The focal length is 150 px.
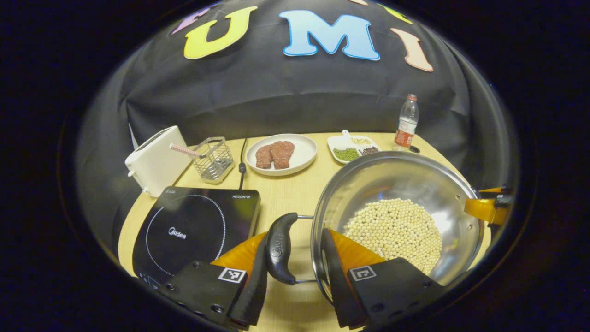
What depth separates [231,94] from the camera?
463 mm

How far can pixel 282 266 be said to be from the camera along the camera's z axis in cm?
9.4

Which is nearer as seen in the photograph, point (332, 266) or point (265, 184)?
point (332, 266)

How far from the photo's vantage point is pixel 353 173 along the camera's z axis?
19.6cm

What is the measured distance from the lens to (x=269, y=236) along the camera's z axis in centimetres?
12.3

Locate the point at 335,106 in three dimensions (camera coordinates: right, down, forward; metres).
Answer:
(0.154, -0.268, 0.507)

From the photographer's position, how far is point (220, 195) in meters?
0.264

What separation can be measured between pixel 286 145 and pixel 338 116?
25.7cm

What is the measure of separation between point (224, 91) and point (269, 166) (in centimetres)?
38.7

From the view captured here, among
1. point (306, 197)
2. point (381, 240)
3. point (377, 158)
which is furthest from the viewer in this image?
point (306, 197)

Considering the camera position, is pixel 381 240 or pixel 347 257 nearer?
pixel 347 257

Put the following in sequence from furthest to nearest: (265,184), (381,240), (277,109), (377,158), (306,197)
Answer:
(277,109) → (265,184) → (306,197) → (377,158) → (381,240)

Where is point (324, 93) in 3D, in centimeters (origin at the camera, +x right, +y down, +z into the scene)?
(10.7, -31.0, 47.2)

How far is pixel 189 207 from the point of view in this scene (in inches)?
9.30

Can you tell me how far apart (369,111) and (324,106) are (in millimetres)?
192

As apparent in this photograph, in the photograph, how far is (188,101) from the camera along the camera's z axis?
449 mm

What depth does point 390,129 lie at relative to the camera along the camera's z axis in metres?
0.563

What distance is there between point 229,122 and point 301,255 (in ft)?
1.933

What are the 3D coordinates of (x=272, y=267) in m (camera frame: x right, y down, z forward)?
(-0.018, 0.091, 0.092)

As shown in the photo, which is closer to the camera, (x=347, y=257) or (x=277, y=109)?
(x=347, y=257)

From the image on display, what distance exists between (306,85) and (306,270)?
58.7 cm

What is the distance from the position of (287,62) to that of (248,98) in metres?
0.215

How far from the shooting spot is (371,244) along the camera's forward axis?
0.544ft
